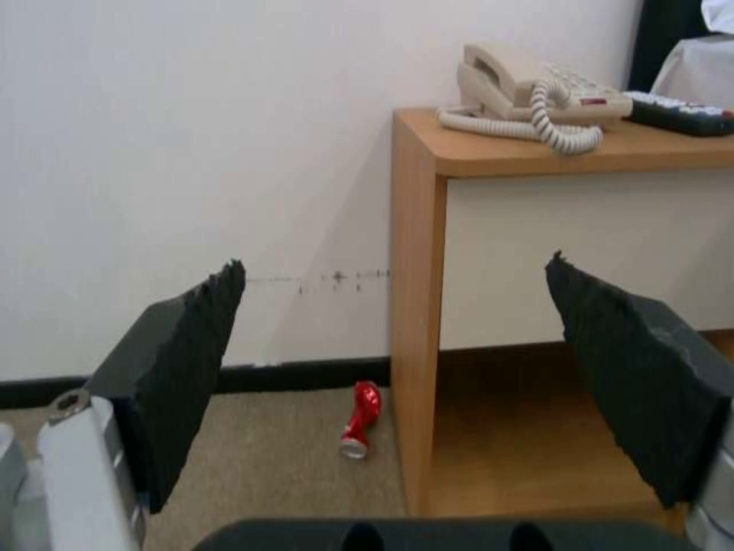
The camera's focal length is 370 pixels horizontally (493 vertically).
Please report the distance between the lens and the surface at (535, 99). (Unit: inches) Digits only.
13.9
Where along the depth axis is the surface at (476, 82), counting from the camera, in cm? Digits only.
51.3
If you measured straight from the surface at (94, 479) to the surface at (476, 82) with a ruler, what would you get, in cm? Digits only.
54.4
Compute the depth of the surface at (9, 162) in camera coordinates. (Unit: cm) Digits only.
63.7
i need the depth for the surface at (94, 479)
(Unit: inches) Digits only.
2.3
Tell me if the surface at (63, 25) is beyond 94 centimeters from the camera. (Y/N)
N
